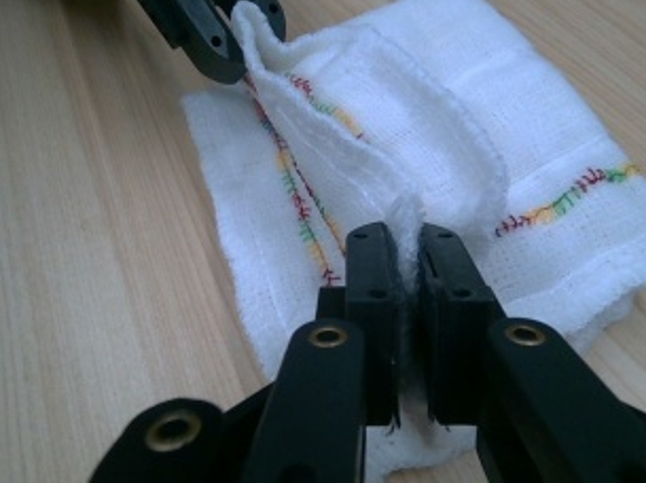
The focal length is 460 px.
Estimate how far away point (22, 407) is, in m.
0.12
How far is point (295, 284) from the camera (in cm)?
11.3
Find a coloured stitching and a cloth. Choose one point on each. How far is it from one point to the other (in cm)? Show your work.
Coloured stitching: at (541, 215), depth ≈ 13.3 cm
Cloth: at (403, 121), depth ≈ 11.9 cm
Difference across the image ≈ 4.7 cm
Depth difference = 13.3 - 11.9 = 1.4 cm
Distance = √(difference across the image² + depth difference²) = √(4.7² + 1.4²) = 4.9 cm
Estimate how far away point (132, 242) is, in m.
0.15
